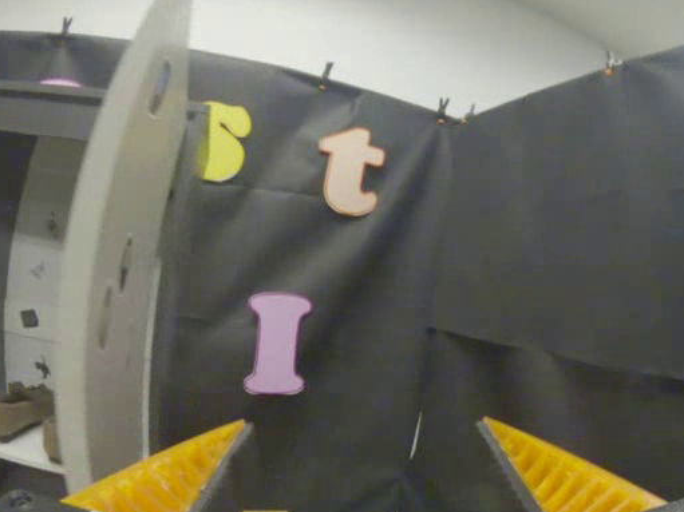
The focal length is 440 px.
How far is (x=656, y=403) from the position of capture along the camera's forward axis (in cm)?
57.6

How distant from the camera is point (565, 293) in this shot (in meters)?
0.824

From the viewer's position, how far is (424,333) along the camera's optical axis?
127.5cm

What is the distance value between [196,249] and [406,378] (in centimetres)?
73.2

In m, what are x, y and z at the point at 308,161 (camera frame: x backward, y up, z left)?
(-1.196, 0.304, 0.095)

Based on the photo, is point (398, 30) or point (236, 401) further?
point (398, 30)

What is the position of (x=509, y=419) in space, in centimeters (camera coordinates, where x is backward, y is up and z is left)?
(-90.9, -43.7, -38.9)

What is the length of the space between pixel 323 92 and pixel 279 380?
0.951 meters

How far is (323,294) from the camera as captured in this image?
1.178 metres

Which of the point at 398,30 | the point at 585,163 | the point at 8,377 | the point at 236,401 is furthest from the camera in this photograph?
the point at 398,30

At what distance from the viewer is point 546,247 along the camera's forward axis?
89.7 cm

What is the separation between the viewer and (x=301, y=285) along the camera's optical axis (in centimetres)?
116.5

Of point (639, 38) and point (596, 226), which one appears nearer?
point (596, 226)

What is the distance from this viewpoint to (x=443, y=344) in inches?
46.85

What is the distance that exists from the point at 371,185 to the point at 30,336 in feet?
3.212

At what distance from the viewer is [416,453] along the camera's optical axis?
119.6cm

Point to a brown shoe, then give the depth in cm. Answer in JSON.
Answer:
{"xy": [12, 412], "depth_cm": 53.4}

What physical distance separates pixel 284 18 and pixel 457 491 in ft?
6.089
